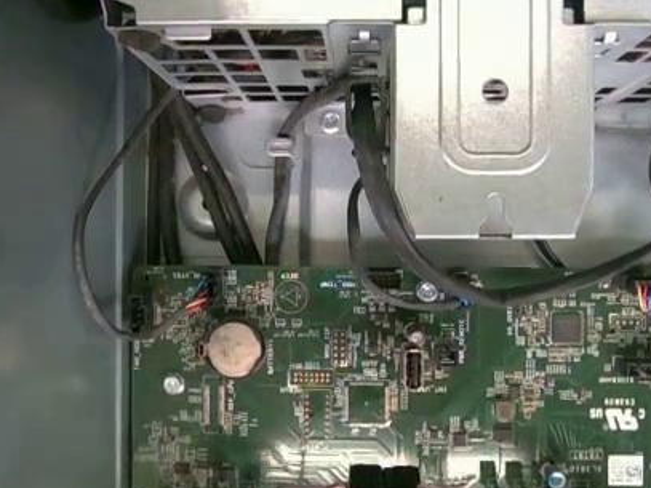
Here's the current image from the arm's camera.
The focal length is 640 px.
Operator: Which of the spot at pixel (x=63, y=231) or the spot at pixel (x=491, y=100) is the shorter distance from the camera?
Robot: The spot at pixel (x=491, y=100).
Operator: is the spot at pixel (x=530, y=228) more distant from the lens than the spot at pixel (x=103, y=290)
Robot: Nope.
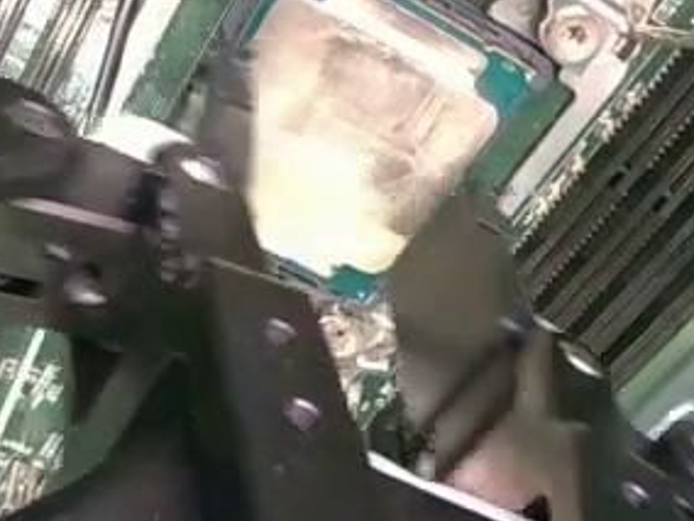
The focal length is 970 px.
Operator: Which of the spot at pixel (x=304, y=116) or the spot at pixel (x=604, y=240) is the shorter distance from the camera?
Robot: The spot at pixel (x=304, y=116).
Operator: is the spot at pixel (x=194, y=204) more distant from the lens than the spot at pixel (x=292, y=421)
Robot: Yep.
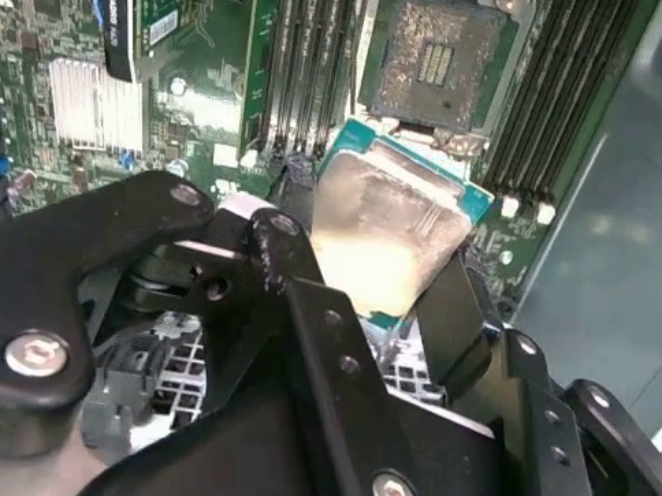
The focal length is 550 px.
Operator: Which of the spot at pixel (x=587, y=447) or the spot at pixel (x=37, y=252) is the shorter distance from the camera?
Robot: The spot at pixel (x=37, y=252).
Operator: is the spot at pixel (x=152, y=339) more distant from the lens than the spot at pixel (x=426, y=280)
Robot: Yep.
